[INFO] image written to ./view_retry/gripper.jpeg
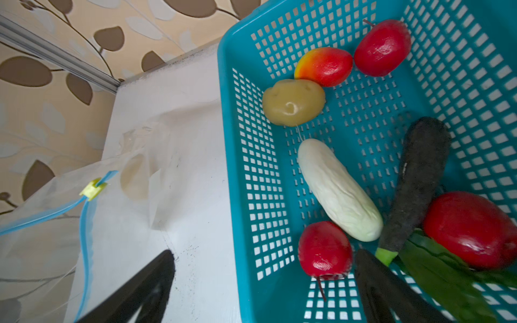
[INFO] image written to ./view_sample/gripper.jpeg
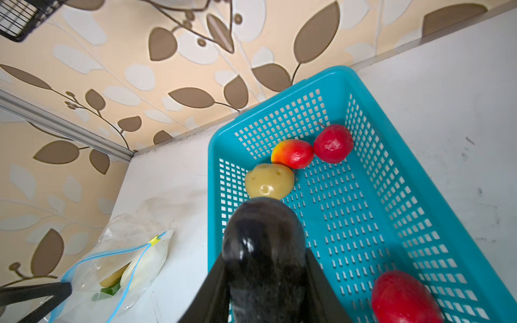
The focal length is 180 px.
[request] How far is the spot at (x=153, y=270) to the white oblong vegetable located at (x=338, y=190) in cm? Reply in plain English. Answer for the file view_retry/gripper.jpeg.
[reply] Straight-line distance, the spot at (x=153, y=270) to the white oblong vegetable located at (x=338, y=190): 18.0 cm.
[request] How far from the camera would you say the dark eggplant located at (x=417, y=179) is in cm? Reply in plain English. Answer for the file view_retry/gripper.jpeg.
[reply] Seen from the camera, the dark eggplant located at (x=417, y=179) lies at a depth of 18.4 cm.
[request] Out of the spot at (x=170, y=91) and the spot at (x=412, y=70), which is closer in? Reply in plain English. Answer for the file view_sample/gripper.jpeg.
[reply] In the depth comparison of the spot at (x=170, y=91) and the spot at (x=412, y=70), the closer one is the spot at (x=412, y=70).
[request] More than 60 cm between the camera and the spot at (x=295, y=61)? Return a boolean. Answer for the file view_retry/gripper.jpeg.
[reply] False
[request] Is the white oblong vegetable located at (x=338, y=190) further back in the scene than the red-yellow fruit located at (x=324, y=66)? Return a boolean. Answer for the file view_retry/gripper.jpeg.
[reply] False
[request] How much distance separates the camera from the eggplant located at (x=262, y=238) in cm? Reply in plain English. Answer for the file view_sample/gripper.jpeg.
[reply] The distance between the lens and the eggplant located at (x=262, y=238) is 7.1 cm.
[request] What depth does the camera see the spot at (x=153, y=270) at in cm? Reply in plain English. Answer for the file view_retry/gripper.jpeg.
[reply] Measured from the camera, the spot at (x=153, y=270) is 8.2 cm away.
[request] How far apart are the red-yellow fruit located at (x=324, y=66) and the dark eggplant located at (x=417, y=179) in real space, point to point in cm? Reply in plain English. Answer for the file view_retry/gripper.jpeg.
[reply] Taking depth into account, the red-yellow fruit located at (x=324, y=66) and the dark eggplant located at (x=417, y=179) are 17.0 cm apart.
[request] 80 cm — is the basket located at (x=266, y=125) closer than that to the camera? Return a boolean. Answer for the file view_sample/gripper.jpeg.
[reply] True
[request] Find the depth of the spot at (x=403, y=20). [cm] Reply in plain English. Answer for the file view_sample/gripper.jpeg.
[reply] The estimated depth of the spot at (x=403, y=20) from the camera is 34.0 cm.
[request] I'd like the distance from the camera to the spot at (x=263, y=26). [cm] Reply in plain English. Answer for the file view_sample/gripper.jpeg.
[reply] In camera coordinates, the spot at (x=263, y=26) has a depth of 34.8 cm.
